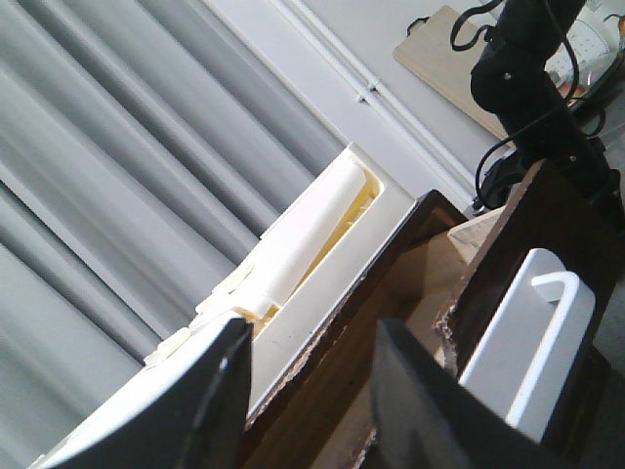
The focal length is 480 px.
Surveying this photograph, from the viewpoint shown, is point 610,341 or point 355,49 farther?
point 355,49

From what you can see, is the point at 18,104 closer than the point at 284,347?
No

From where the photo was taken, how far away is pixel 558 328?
0.678 feet

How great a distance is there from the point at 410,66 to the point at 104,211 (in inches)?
29.39

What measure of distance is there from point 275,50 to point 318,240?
86.4 centimetres

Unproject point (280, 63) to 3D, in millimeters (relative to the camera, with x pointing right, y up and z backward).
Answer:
(-73, 345, -1096)

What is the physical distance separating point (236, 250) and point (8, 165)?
1.267 ft

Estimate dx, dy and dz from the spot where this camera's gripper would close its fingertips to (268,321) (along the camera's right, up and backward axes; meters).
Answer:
(-0.028, -0.036, -0.193)

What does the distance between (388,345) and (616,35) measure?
4.047 feet

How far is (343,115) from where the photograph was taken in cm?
110.3

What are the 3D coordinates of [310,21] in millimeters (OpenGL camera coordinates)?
(-7, 454, -1133)

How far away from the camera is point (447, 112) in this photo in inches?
46.21

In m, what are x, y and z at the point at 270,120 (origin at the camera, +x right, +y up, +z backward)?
(-0.094, 0.207, -1.056)

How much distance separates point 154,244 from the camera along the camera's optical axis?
81.1 centimetres

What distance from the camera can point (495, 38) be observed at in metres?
0.423

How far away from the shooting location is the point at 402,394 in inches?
3.23

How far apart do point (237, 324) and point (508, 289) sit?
0.183 metres

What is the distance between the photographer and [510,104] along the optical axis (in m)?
0.438

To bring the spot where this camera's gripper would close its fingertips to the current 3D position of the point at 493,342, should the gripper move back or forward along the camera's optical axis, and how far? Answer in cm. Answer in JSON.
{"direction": "forward", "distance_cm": 10.8}

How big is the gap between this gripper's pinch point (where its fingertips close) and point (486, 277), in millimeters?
155

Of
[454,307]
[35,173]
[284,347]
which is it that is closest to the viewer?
[454,307]

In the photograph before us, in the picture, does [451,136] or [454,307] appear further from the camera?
[451,136]

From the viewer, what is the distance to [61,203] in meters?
0.792

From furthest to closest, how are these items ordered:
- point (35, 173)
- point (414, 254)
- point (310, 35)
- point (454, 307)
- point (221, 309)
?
point (310, 35), point (35, 173), point (414, 254), point (221, 309), point (454, 307)

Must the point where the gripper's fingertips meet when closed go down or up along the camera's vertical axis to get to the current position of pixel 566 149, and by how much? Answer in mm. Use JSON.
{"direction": "up", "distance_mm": 93}

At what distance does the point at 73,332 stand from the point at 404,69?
903 mm

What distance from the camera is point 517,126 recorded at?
1.481 feet
